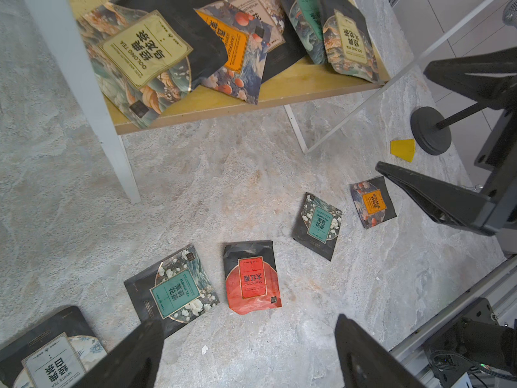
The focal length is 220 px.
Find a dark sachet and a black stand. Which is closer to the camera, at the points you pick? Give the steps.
Dark sachet: pixel (318, 219), depth ≈ 35.4 cm
Black stand: pixel (428, 123), depth ≈ 48.9 cm
Compare the depths: 35.4 < 48.9
Closer to the camera: dark sachet
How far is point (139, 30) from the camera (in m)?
0.147
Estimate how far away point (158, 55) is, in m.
0.147
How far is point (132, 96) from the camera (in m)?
0.140
